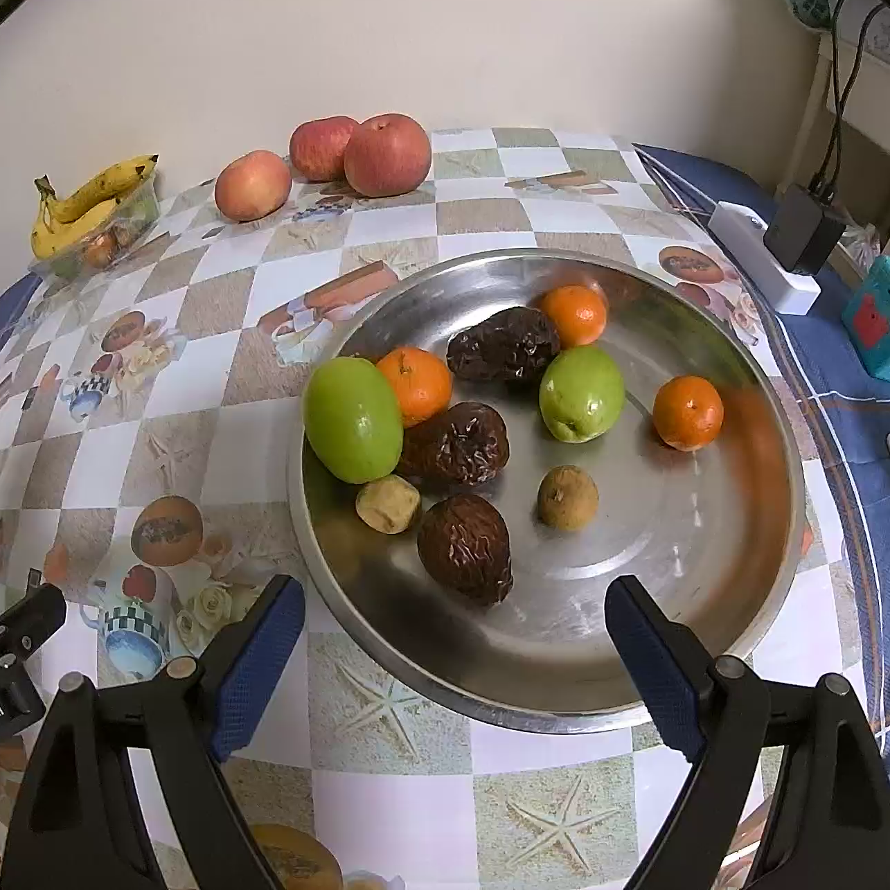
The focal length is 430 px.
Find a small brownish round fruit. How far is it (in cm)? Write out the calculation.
Location: (566, 491)
Edge pixels: (567, 465), (567, 530)
Size in the image = 530 - 465 = 65 px
Actual size ≈ 2.6 cm
Distance = focal length × actual size / size in the image = 430 × 2.6 / 65 = 17.2 cm
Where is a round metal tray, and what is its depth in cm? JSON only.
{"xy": [709, 526], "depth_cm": 17.5}
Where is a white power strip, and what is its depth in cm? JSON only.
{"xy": [736, 225], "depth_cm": 25.3}
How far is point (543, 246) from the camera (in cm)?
25.3
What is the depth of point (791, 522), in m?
0.14
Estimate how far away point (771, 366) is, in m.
0.21
